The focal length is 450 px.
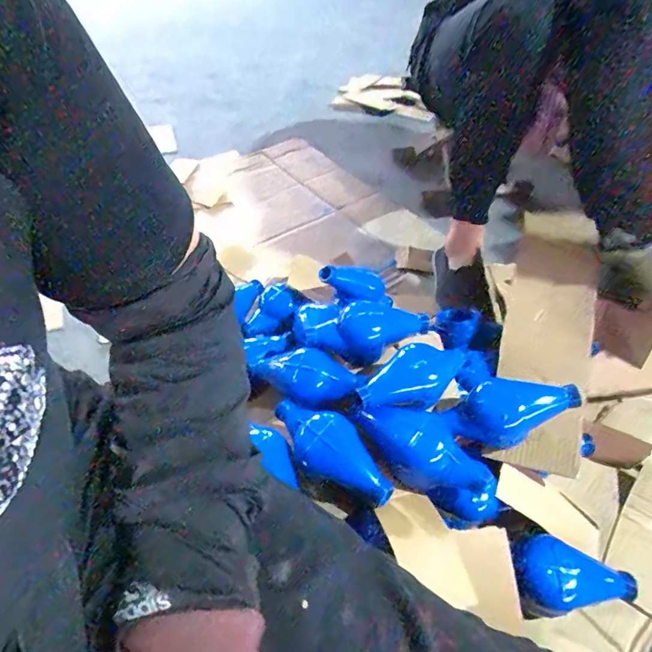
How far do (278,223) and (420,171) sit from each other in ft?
1.546

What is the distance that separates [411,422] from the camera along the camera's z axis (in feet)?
1.911

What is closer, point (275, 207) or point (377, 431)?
point (377, 431)

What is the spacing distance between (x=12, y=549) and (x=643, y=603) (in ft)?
2.266

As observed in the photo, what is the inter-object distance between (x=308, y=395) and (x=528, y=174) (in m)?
0.763

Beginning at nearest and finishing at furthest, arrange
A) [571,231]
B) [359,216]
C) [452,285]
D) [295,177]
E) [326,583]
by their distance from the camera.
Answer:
[326,583], [571,231], [452,285], [359,216], [295,177]

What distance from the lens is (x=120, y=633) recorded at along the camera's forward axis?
237mm

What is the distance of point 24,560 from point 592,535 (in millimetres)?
678

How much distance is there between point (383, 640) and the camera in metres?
0.263

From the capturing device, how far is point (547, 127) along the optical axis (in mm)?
813

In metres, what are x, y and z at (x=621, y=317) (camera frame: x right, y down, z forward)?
(0.422, -0.012, 0.638)

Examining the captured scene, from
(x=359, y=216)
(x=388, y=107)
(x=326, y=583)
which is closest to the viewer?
(x=326, y=583)

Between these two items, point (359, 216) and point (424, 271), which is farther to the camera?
point (359, 216)

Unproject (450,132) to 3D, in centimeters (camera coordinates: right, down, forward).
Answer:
(31.6, -48.8, 112.6)

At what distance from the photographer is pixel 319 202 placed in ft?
3.847

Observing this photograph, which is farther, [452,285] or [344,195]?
[344,195]

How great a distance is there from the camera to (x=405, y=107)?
1.490 metres

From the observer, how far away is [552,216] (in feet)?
2.637

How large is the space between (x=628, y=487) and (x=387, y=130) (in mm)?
1230

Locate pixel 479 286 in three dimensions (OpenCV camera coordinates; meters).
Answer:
(0.310, -0.080, 0.903)

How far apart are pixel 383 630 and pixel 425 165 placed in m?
1.277

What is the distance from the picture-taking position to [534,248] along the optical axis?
3.015 ft

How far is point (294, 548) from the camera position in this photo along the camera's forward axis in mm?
292
